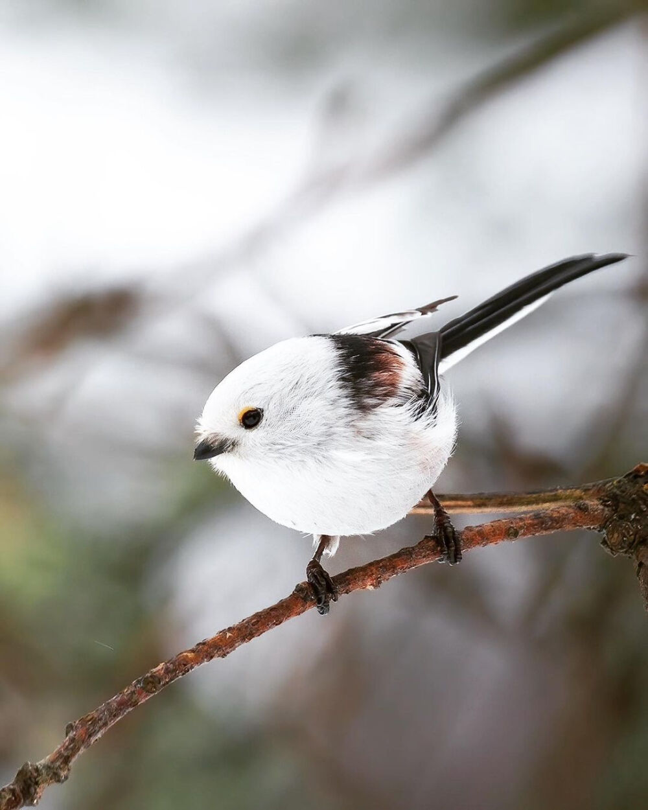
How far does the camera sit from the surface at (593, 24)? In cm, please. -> 41 centimeters
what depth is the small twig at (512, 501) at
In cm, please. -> 28 centimeters
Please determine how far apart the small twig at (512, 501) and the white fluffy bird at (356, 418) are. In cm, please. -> 4 centimeters
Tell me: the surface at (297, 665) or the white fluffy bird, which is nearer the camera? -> The white fluffy bird
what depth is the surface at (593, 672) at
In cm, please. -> 39 centimeters
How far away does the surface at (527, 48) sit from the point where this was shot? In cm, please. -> 42 centimeters
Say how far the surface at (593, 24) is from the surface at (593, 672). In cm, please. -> 22 centimeters
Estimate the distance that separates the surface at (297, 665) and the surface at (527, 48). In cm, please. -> 23 centimeters
